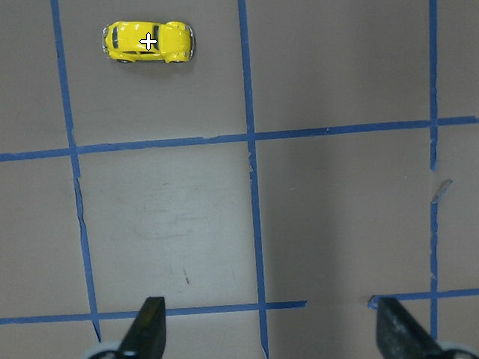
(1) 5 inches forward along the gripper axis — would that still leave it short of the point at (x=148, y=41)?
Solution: yes
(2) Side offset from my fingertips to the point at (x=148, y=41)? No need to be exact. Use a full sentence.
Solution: The lateral shift required before the jaws line up with the point at (x=148, y=41) is 5 inches left.
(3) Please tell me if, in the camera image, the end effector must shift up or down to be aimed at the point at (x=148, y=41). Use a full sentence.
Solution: In my own camera frame, to point at the point at (x=148, y=41) I have to go up.
